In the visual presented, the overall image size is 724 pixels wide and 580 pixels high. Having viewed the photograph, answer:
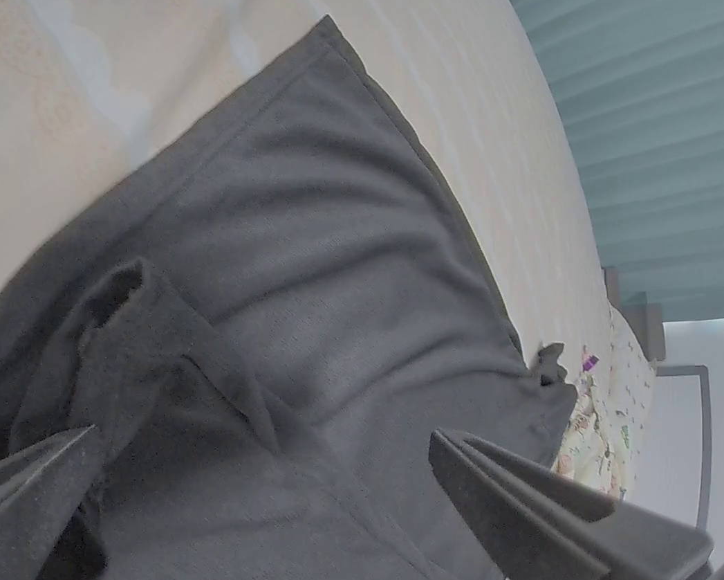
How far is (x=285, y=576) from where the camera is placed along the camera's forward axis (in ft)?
0.44

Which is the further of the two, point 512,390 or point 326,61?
point 512,390

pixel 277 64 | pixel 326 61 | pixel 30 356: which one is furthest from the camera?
pixel 326 61

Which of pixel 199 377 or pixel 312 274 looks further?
pixel 312 274

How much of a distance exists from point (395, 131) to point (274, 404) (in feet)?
0.58

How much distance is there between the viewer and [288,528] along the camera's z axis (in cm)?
13.6

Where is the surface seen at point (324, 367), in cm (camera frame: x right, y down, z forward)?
(-1.6, 3.5, 16.0)

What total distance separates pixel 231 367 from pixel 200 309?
0.95 inches

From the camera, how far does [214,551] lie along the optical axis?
4.30 inches

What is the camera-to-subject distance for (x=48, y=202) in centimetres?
7.9

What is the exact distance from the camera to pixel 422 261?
0.23m

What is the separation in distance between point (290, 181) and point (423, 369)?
0.456 ft

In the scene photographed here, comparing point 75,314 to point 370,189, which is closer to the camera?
point 75,314

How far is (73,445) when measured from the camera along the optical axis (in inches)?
2.57

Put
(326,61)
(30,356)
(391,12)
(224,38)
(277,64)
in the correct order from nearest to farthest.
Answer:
1. (30,356)
2. (224,38)
3. (277,64)
4. (326,61)
5. (391,12)

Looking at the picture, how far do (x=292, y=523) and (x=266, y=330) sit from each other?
8.4 centimetres

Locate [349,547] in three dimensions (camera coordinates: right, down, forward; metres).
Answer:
(0.000, 0.130, 0.165)

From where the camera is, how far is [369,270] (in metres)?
0.19

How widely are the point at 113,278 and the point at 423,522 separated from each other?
0.24 m

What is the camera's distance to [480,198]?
340 millimetres

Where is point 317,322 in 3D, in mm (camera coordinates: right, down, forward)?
(-19, 14, 159)

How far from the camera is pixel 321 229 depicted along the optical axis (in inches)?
6.41

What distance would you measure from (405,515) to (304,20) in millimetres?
303
